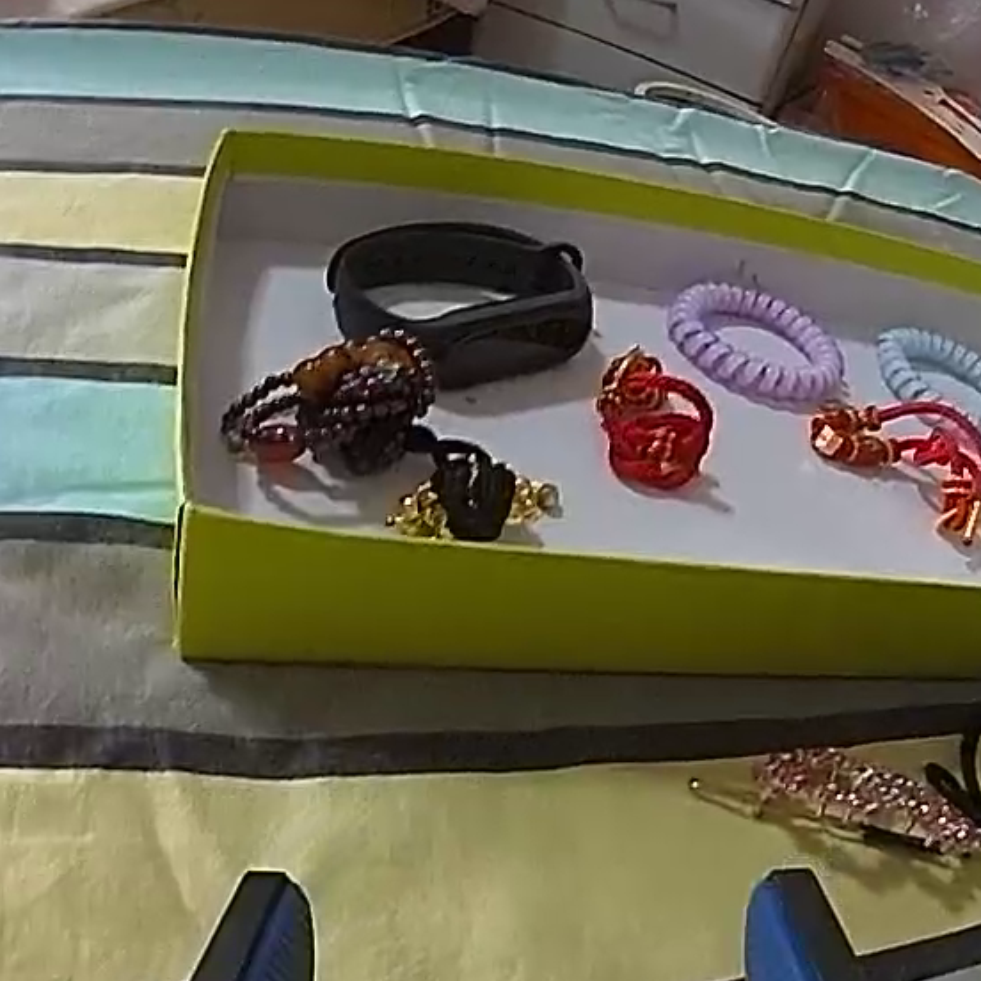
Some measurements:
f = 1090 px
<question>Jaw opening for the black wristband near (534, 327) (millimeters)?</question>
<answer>61 millimeters</answer>
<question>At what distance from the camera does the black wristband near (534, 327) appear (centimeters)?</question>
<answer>25 centimeters</answer>
